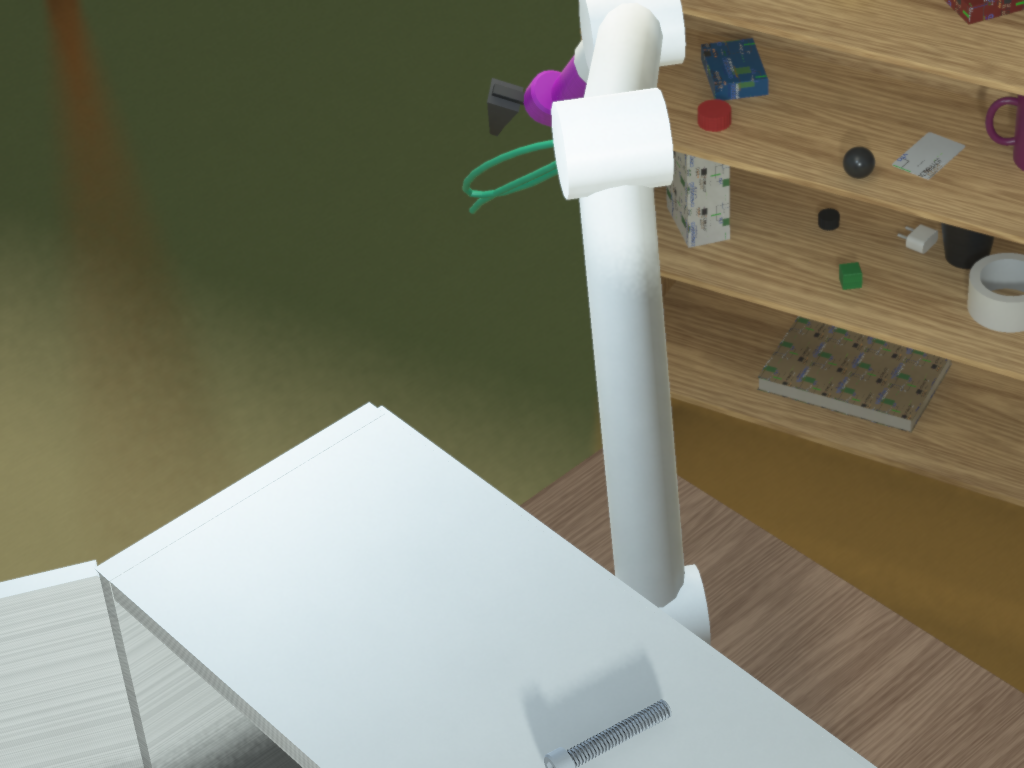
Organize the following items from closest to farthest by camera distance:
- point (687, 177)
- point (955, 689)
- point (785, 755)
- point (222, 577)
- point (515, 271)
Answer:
point (785, 755) → point (222, 577) → point (955, 689) → point (687, 177) → point (515, 271)

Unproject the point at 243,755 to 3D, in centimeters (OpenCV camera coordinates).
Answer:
(-15.8, 21.9, 150.3)

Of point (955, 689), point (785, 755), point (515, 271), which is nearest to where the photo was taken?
point (785, 755)

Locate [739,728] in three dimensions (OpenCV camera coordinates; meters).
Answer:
(0.112, 0.169, 1.249)

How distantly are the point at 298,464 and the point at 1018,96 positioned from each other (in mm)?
1849

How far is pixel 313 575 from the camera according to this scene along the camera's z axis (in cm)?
134.9

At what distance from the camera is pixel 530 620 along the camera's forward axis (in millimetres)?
1313

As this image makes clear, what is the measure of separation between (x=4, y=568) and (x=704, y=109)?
1079 mm

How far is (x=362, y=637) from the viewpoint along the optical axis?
51.64 inches

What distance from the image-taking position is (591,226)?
5.906 ft

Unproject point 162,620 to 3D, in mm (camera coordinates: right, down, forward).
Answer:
(-183, 124, 1330)

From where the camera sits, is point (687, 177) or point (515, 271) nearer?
point (687, 177)

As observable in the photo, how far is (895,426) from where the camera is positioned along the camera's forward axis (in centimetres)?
338.8

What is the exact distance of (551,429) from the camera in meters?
3.443

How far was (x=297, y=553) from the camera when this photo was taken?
1.362m

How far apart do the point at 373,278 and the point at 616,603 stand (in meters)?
2.431

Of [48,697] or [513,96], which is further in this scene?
[513,96]

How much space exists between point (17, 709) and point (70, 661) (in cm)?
4.3

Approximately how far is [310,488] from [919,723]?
2.780 ft

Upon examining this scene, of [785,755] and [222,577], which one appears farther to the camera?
[222,577]

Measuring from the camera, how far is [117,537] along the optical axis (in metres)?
3.334

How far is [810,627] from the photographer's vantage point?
7.142 ft

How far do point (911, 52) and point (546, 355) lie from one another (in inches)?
32.09
